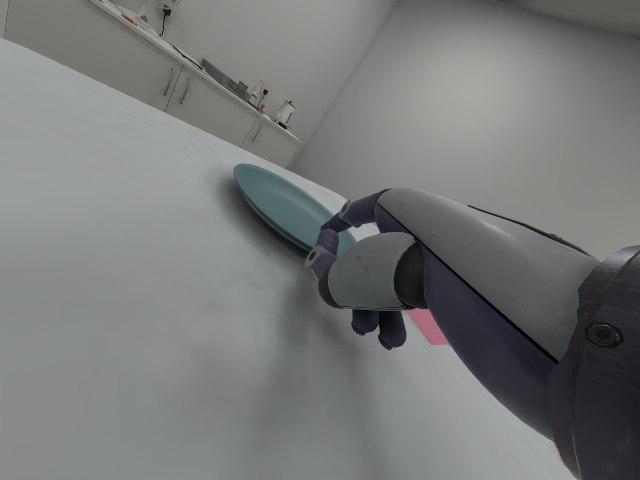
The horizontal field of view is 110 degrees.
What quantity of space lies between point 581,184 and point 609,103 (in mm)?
593

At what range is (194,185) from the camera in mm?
197

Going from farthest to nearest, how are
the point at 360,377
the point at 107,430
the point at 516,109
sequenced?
the point at 516,109
the point at 360,377
the point at 107,430

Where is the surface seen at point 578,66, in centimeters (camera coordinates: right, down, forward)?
(197.9, -132.8, 172.4)

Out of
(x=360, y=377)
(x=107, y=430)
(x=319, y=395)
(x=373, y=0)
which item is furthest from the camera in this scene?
(x=373, y=0)

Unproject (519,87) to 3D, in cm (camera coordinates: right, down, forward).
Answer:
(168.2, -128.6, 189.8)

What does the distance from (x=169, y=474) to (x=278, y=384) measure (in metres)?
0.047

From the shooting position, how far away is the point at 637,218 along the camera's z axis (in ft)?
5.104

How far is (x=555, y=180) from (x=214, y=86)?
2631mm

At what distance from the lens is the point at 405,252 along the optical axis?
8.2cm

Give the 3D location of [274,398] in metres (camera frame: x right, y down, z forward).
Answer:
(-0.020, 0.069, 0.098)

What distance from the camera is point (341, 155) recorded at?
8.956 feet

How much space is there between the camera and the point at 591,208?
1.667 m

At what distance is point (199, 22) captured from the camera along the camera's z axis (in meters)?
1.572

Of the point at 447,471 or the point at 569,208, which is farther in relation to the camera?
the point at 569,208

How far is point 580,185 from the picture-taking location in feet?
5.575

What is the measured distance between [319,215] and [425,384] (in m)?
0.239

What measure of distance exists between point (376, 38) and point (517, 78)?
152.1 centimetres

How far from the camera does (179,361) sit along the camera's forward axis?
86mm

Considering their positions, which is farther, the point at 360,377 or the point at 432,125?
the point at 432,125

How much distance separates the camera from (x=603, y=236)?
163.3 centimetres

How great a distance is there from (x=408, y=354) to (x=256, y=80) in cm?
252.8

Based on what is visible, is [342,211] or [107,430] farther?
[342,211]
